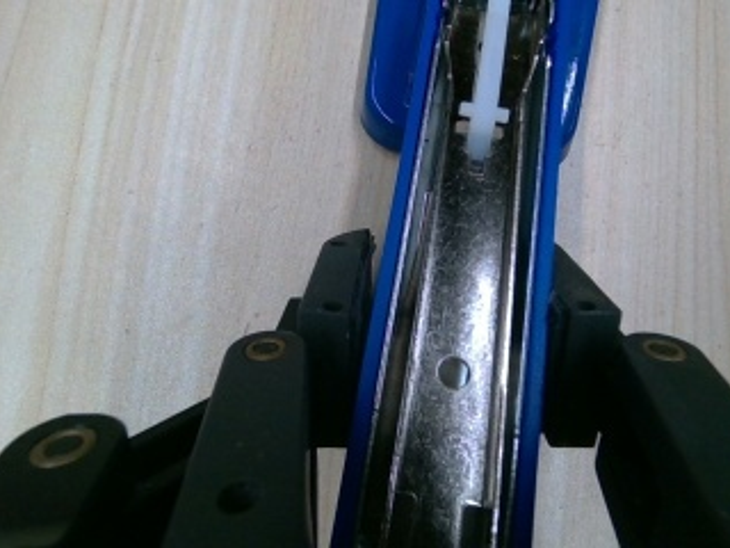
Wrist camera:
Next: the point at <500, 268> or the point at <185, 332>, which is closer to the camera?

the point at <500, 268>

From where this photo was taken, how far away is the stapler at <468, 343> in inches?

2.7 inches

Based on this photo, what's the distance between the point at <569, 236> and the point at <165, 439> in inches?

3.6 inches

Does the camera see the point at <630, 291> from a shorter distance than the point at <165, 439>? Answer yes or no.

no

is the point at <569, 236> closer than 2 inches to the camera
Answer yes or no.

no

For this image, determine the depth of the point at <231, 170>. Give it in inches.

4.7 inches

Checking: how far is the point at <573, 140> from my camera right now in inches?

4.6 inches

